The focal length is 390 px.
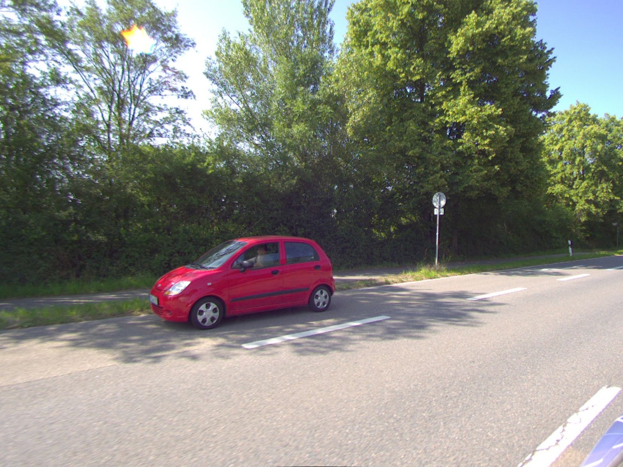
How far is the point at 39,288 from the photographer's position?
10226 millimetres

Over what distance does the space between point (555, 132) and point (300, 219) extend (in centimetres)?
3639

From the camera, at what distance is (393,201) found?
20.9m

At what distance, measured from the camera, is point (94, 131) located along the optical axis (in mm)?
15252

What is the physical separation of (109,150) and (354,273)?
980 centimetres

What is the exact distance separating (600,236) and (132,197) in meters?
44.9

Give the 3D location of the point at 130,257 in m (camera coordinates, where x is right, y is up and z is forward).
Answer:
(-6.03, -0.75, 13.06)

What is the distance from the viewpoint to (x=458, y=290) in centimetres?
1050

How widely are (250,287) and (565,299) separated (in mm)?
7392

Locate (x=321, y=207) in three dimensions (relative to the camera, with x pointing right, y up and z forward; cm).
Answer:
(46, 112, 1704)

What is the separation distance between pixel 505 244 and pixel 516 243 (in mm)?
1619

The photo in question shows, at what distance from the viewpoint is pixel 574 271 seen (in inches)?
619

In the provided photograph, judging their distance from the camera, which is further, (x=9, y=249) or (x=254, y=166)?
(x=254, y=166)

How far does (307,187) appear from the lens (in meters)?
16.5

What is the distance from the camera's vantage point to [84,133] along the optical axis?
1506cm

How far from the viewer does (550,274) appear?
1442cm

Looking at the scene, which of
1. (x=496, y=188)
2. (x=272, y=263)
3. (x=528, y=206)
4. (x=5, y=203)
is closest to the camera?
(x=272, y=263)

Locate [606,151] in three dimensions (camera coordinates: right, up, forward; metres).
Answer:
(26.89, 7.15, 34.67)

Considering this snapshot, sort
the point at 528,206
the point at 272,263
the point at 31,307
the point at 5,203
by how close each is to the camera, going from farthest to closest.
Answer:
1. the point at 528,206
2. the point at 5,203
3. the point at 31,307
4. the point at 272,263

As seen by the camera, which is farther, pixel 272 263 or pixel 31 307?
pixel 31 307

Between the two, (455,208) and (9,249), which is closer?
(9,249)

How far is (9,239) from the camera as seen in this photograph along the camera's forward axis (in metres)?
10.6

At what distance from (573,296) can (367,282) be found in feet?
17.1
